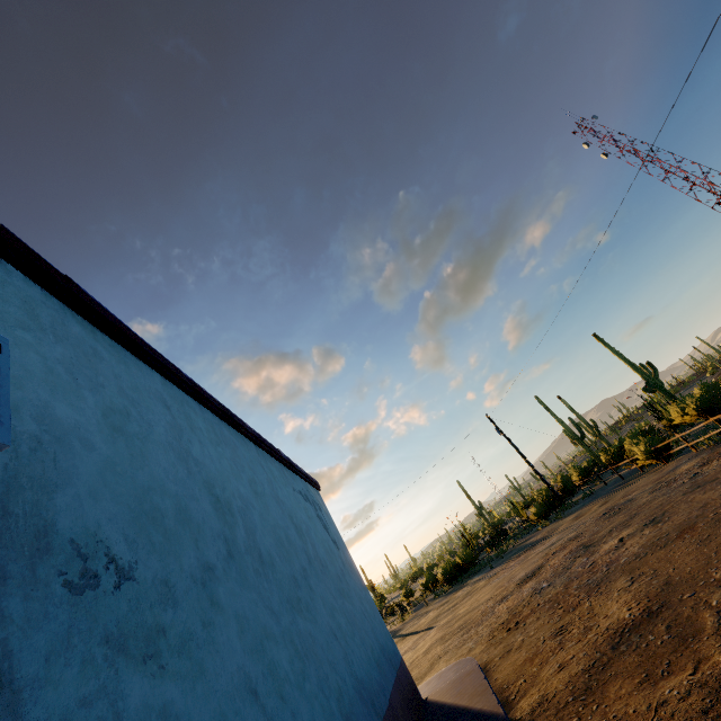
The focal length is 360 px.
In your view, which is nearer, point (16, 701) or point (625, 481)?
point (16, 701)

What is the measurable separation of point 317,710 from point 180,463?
95.0 inches

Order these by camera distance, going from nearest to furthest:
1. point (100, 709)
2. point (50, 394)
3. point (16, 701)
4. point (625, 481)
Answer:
point (16, 701), point (100, 709), point (50, 394), point (625, 481)

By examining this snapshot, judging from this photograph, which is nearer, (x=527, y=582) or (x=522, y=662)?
(x=522, y=662)

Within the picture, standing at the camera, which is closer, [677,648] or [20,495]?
[20,495]

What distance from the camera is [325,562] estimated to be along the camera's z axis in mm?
6105

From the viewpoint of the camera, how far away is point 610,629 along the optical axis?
493 centimetres

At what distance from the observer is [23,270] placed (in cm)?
261

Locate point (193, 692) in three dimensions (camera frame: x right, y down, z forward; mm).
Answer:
(-901, 1787, 1941)

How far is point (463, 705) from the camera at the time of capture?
5754 millimetres

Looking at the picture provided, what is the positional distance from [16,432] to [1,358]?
66cm

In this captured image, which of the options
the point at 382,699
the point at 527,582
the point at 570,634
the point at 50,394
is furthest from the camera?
the point at 527,582

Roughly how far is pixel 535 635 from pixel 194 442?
707cm

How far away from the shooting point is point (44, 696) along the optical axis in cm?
130

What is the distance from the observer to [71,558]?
1.71 meters

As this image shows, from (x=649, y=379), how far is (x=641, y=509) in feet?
78.2

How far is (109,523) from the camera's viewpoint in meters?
2.06

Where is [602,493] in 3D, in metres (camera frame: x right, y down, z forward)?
(14.47, 8.00, 21.59)

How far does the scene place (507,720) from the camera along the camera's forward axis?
14.7 feet

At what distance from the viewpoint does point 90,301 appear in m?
3.17

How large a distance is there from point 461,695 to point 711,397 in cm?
2480

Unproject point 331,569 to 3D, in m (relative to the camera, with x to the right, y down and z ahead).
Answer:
(-0.50, 3.64, 6.28)

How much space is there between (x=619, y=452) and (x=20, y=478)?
111 feet
